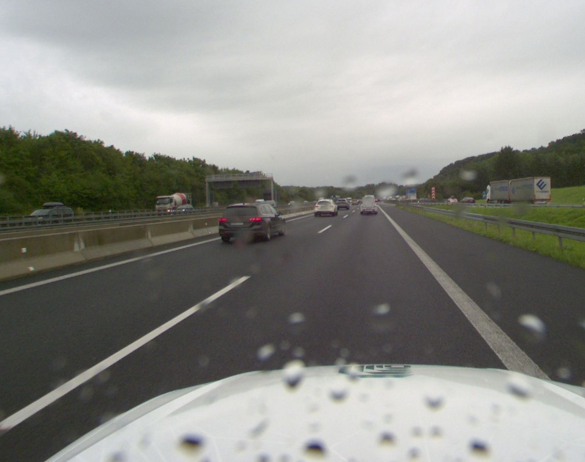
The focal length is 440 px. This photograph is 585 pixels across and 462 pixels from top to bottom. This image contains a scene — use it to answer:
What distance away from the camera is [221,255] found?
42.7 ft

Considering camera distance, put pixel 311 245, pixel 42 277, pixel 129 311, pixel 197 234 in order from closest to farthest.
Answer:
pixel 129 311 → pixel 42 277 → pixel 311 245 → pixel 197 234

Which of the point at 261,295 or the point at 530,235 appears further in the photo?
the point at 530,235

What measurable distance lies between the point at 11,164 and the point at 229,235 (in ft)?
198

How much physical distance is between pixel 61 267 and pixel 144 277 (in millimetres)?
3030

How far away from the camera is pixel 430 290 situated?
278 inches

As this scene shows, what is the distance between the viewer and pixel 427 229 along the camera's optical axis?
68.7 feet

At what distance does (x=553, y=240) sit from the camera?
1308 centimetres

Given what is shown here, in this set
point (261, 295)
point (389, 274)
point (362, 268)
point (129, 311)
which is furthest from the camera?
point (362, 268)

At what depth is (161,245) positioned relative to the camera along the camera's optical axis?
16.5m

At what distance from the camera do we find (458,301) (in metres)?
6.26

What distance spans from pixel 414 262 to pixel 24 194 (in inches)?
2619

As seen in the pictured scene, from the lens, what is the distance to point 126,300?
7.64m

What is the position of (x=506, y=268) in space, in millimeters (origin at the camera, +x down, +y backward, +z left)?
(810, -8973, -4652)

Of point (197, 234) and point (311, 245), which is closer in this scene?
point (311, 245)

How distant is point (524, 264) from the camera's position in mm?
9402

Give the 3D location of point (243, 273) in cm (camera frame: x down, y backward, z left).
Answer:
(86, -962, 92)

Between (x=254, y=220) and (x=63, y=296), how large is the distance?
837 cm

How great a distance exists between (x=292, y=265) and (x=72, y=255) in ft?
18.4

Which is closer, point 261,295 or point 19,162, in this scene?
point 261,295

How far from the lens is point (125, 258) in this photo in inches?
526

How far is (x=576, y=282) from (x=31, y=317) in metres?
8.63

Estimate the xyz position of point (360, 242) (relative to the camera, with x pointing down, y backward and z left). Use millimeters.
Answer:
(408, -15508, -2534)
